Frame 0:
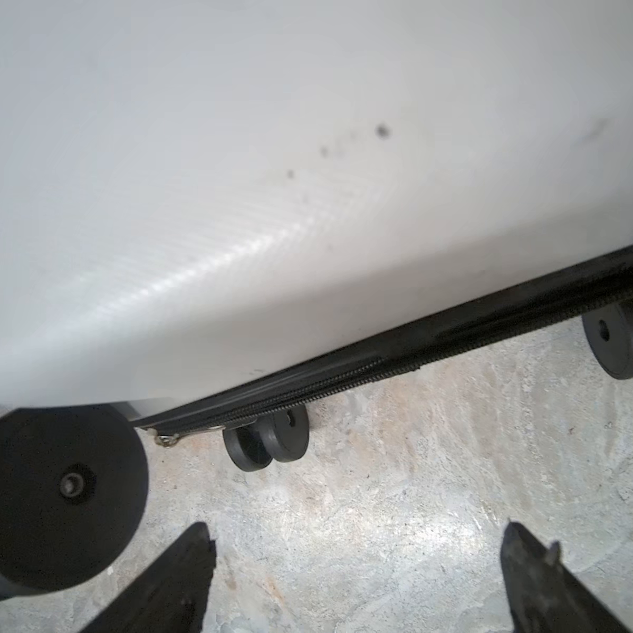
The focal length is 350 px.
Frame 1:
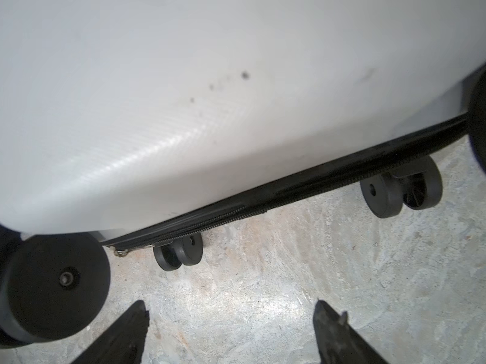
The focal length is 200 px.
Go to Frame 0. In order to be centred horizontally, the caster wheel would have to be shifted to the right.
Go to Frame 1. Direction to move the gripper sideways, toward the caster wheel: left.
